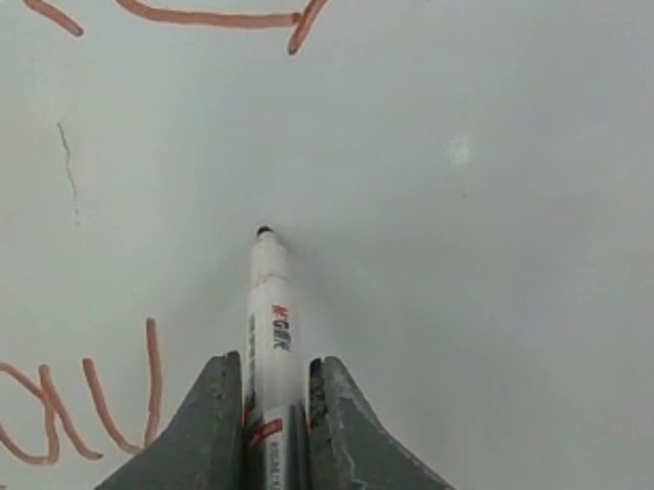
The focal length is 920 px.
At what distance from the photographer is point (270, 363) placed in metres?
0.139

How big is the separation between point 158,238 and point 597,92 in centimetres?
10.3

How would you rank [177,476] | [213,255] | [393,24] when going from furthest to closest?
1. [213,255]
2. [393,24]
3. [177,476]

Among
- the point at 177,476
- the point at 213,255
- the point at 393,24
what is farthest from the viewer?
the point at 213,255

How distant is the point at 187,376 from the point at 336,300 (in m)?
0.044

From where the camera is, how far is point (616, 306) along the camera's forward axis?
22.1 centimetres

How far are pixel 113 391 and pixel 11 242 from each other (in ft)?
0.153

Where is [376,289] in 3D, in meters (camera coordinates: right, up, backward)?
(0.012, -0.011, -0.219)

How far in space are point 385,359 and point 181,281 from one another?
0.054 meters

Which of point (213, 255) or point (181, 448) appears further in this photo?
point (213, 255)

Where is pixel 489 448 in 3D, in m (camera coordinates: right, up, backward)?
(0.042, -0.053, -0.239)

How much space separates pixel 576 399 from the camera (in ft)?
0.761

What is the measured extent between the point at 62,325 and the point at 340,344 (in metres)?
0.069

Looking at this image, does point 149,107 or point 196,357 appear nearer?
point 149,107

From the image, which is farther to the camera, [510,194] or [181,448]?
[510,194]

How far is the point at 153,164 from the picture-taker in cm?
20.7

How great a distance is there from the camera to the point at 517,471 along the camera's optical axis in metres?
0.242

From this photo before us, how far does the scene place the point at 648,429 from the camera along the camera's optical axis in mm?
236

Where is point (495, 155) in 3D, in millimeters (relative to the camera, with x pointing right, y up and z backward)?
(37, 20, -205)

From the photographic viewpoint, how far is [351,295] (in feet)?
0.723

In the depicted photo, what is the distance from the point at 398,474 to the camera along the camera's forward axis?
0.095 meters

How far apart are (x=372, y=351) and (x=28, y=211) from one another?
0.089 m

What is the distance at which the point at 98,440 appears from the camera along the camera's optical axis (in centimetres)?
24.0
